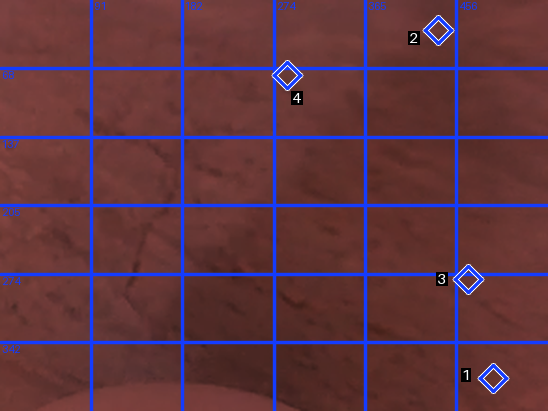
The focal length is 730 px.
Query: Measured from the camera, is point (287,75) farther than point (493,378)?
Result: no
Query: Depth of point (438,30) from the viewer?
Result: approximately 7 cm
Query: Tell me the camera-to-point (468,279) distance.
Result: approximately 8 cm
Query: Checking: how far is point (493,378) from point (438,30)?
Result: approximately 5 cm
